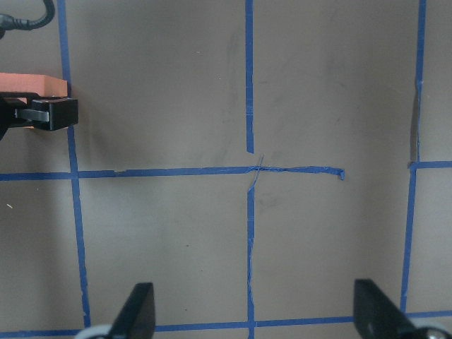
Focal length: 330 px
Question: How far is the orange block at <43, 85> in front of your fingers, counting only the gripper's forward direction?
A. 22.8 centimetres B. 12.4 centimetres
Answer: A

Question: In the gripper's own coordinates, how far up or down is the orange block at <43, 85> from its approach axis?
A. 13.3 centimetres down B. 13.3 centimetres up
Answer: B

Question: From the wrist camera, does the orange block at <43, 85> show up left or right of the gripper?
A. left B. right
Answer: A

